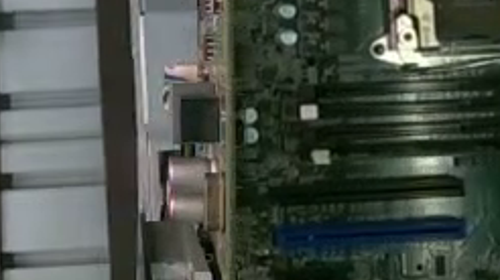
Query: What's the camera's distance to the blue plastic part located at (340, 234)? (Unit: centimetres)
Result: approximately 38.4 centimeters
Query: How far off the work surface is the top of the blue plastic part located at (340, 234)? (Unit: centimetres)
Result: approximately 2.0 centimeters
